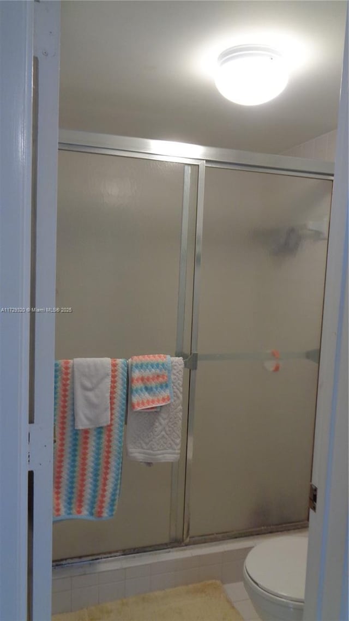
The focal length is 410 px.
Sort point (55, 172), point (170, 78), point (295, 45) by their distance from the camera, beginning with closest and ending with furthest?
point (55, 172)
point (295, 45)
point (170, 78)

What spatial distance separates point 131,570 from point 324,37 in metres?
2.29

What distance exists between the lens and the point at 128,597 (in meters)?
1.89

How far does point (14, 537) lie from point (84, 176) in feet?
4.43

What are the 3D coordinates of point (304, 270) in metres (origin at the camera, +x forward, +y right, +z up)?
(2.10, 0.66, 0.21)

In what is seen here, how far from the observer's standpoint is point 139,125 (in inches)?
96.4

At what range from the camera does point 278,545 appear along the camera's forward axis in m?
1.76

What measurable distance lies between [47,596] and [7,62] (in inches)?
42.1

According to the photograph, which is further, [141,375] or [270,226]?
[270,226]

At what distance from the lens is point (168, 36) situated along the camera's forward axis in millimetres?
1485

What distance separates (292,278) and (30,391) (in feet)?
5.05

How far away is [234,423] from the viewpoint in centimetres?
206

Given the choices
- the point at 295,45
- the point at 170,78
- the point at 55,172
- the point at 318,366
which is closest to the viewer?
the point at 55,172

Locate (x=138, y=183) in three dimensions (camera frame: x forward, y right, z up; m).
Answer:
(1.79, -0.15, 0.55)

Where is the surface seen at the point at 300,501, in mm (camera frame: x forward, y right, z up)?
(2189, 666, -1012)

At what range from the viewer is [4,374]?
753mm

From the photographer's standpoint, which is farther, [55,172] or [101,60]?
[101,60]

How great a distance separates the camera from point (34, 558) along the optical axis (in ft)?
2.88

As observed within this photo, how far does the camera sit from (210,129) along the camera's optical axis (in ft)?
8.11

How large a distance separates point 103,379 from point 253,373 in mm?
818

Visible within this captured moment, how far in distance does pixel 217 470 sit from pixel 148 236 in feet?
3.91

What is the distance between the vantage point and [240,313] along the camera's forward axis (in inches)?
79.0

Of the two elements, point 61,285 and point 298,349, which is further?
point 298,349
